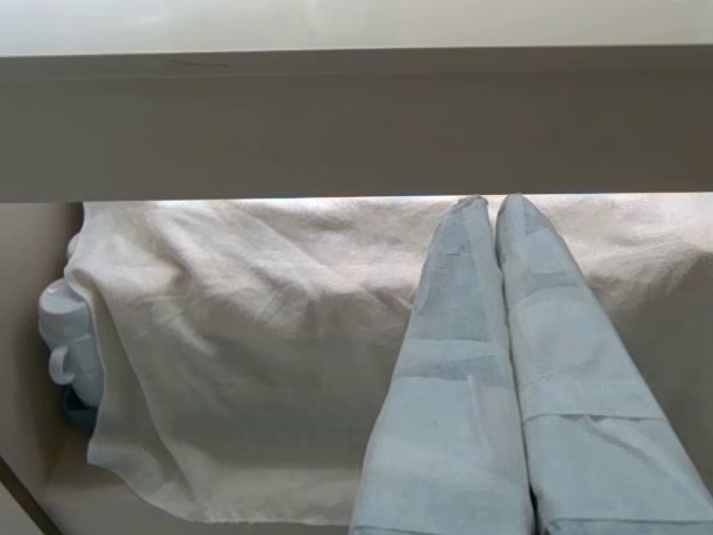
Depth estimate for pixel column 240, row 65, please. Give it in mm.
Answer:
413
Tell me which of pixel column 346, row 334 and pixel column 106, row 171 is more distant from the lens.
Answer:
pixel column 346, row 334
does pixel column 430, row 145 exceed 300 mm in distance from the camera
Write 1 for yes and 0 for no.
Answer:
1
the depth at pixel column 118, row 47 (mm)?
Answer:
424
